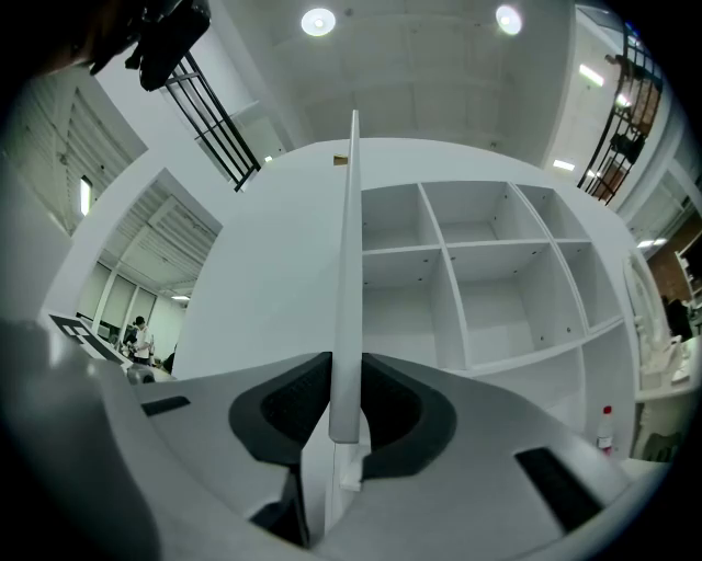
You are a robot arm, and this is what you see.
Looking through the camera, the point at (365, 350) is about 55 centimetres away.
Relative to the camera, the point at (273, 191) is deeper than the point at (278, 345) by 72 centimetres.
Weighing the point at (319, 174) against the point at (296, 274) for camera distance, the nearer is the point at (296, 274).
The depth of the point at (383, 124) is 291 centimetres.
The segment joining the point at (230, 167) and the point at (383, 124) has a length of 332 centimetres.
